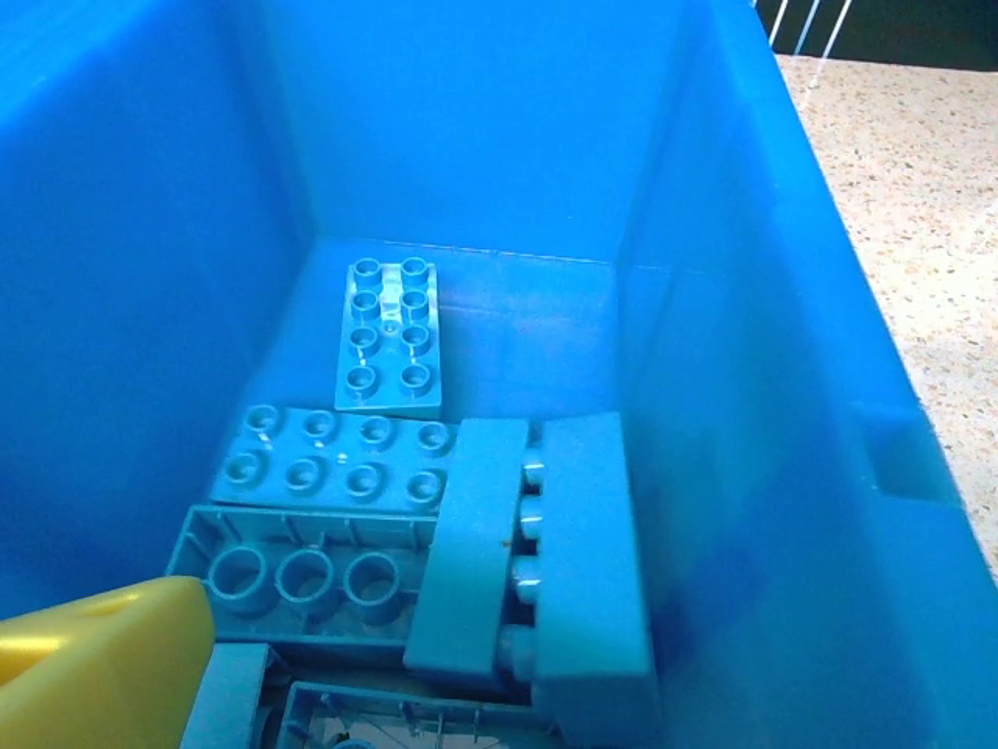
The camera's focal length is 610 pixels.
The studs-up blue brick @ (390, 339) sits 0.192 meters from the camera.
For the studs-up blue brick @ (390, 339), the width is 0.030 meters.
The distance separating the studs-up blue brick @ (390, 339) and the bigger blue brick @ (309, 584) is roughly 0.078 meters.
